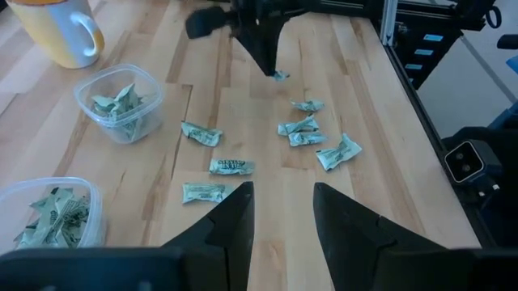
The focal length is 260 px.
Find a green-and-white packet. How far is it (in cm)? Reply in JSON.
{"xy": [223, 166], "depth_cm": 31.1}
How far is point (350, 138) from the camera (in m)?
0.375
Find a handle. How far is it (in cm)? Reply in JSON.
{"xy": [79, 18], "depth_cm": 33.7}
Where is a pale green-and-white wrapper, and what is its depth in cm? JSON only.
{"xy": [332, 157], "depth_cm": 34.2}
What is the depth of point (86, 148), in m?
0.317
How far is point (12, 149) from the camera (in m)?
0.305
